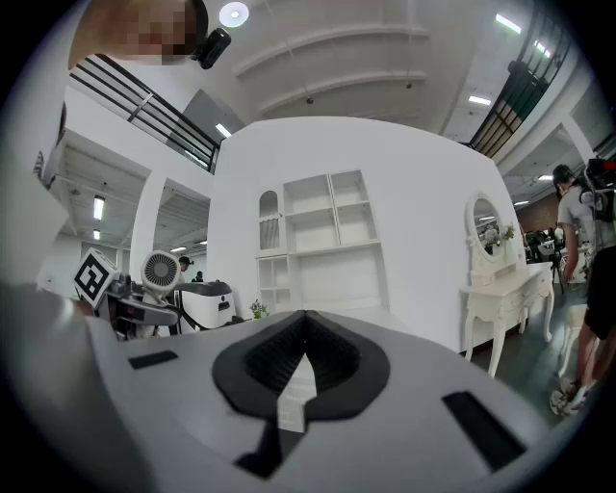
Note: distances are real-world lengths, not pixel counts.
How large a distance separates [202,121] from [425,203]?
596.6 centimetres

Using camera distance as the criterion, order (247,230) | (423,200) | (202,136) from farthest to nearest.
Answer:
(202,136), (247,230), (423,200)

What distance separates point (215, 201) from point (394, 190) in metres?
2.330

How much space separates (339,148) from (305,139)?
19.35 inches

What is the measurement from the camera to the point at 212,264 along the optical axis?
174.1cm

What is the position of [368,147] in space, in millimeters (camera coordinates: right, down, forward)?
(670, -1035, 1364)

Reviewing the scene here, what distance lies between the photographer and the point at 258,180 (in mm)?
1716

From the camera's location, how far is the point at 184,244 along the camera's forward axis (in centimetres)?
437.5

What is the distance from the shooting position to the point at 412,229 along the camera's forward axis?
44.00 inches

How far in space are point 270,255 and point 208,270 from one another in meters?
1.264

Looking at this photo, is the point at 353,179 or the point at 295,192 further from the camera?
the point at 295,192

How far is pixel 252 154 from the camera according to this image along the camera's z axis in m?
1.871

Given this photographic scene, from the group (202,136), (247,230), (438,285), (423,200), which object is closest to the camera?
(438,285)

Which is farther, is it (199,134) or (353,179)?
(199,134)

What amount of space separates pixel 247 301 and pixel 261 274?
553 mm

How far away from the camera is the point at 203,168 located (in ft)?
6.636

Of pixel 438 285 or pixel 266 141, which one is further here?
pixel 266 141

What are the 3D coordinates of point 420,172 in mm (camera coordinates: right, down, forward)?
(1136, -697, 1163)

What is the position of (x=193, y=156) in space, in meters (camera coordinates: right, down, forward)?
(-1.995, -1.512, 1.959)

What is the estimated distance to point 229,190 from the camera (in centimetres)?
187.3

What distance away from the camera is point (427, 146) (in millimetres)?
1178

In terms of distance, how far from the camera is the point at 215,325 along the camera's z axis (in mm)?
1050

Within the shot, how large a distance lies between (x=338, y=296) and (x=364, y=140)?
66.61 inches
